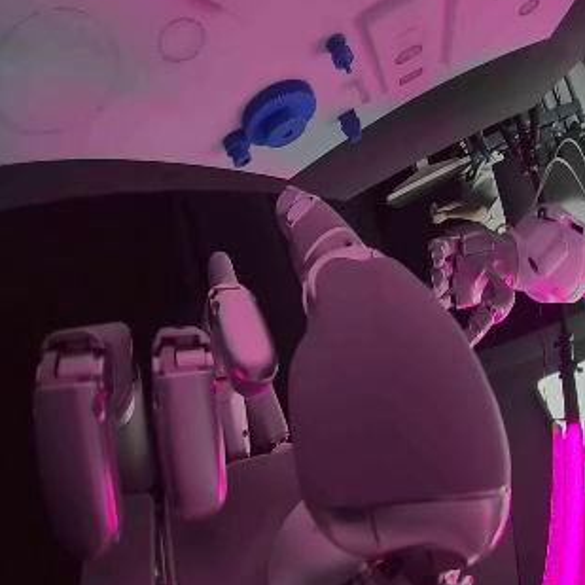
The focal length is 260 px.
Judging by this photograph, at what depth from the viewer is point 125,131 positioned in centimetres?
13.1

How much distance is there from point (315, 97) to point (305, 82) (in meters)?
0.028

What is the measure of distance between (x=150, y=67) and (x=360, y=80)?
0.169m

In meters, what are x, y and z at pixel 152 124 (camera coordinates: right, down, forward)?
(-0.091, -0.089, 0.140)

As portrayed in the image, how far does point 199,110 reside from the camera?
152 mm

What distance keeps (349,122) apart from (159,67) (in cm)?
19.1

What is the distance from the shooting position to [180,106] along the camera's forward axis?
0.456ft

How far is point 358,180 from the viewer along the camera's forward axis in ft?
1.870

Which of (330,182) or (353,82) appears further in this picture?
(330,182)

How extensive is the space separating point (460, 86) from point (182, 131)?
1.086 ft

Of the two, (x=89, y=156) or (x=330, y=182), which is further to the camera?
(x=330, y=182)

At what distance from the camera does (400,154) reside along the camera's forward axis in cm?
47.6

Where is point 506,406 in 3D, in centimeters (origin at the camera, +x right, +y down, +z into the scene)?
(187.4, 78.2, 168.0)

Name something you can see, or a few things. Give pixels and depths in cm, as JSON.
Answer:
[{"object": "gear", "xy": [279, 114], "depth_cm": 17.2}]

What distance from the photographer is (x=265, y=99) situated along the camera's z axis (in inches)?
6.39

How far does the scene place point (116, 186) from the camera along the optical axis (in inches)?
6.98

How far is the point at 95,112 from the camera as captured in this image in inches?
4.07

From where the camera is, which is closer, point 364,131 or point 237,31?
point 237,31
